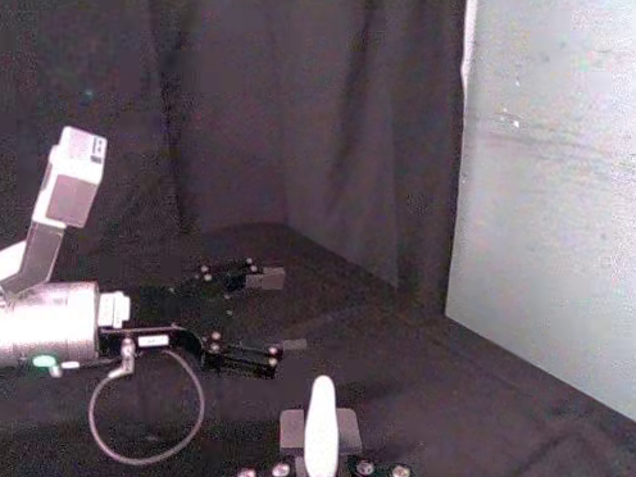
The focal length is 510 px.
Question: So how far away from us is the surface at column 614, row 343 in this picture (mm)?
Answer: Maybe 769 millimeters.

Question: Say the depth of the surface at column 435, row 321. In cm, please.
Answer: Maybe 59.9 centimeters.

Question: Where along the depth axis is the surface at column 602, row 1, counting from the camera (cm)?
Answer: The surface at column 602, row 1 sits about 68.1 centimeters away.

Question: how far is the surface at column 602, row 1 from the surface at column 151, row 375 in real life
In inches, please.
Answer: 28.4 inches

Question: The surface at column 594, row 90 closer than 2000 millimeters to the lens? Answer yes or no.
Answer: yes

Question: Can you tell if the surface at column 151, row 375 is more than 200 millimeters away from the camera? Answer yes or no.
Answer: yes

